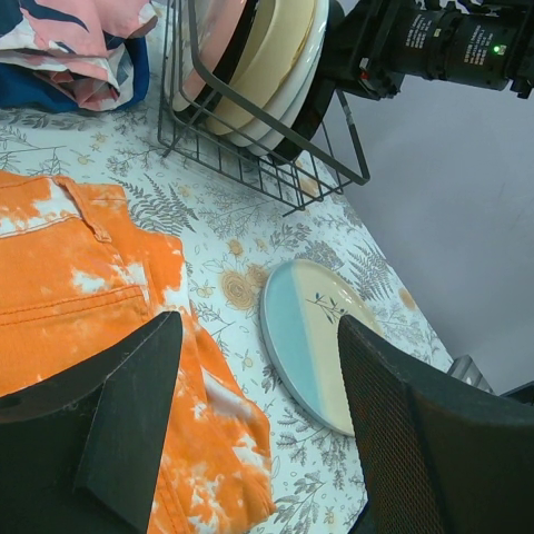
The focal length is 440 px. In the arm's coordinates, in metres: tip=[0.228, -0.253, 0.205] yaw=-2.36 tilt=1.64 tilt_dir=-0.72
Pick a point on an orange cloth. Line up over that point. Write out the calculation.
Orange cloth: pixel (38, 273)
Spot straight below the gripper: (50, 474)
Gap right in the picture ≈ -0.058 m
Gap up in the picture ≈ 0.094 m
Picture right, in the arm's axes = (cos(yaw), sin(yaw)) = (cos(-2.36), sin(-2.36)) = (-0.710, -0.704)
Picture up, in the arm's axes = (-sin(yaw), cos(yaw)) = (0.704, -0.710)
Move = gap right · picture right + gap up · picture up = -0.058 · (-0.710, -0.704) + 0.094 · (0.704, -0.710) = (0.107, -0.026) m
New position = tip + move = (0.228, -0.253) + (0.107, -0.026) = (0.335, -0.279) m
Distance to move = √(0.107² + (-0.026)²) = 0.110 m
Lined up already (within 0.02 m)? 0.110 ≥ 0.02, so no
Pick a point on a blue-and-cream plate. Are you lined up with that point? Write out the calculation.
Blue-and-cream plate: pixel (305, 297)
Spot straight below the gripper: (50, 474)
Gap right in the picture ≈ 0.201 m
Gap up in the picture ≈ 0.238 m
Picture right, in the arm's axes = (cos(yaw), sin(yaw)) = (cos(-2.36), sin(-2.36)) = (-0.710, -0.704)
Picture up, in the arm's axes = (-sin(yaw), cos(yaw)) = (0.704, -0.710)
Move = gap right · picture right + gap up · picture up = 0.201 · (-0.710, -0.704) + 0.238 · (0.704, -0.710) = (0.025, -0.310) m
New position = tip + move = (0.228, -0.253) + (0.025, -0.310) = (0.253, -0.563) m
Distance to move = √(0.025² + (-0.310)²) = 0.311 m
Lined up (within 0.02 m)? 0.311 ≥ 0.02, so no
